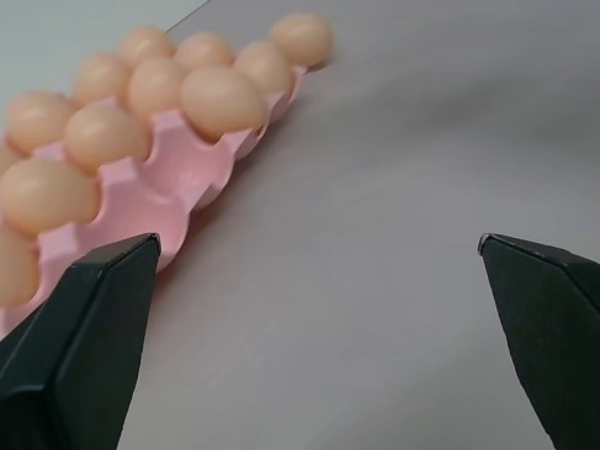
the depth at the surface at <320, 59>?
0.355 m

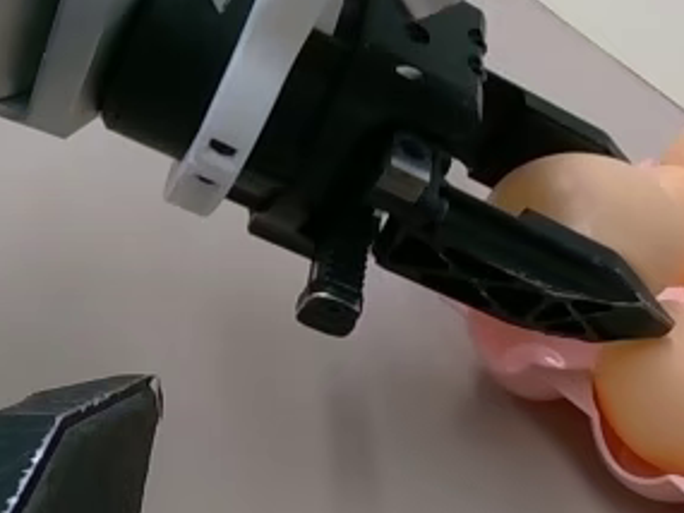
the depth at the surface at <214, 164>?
0.191 m

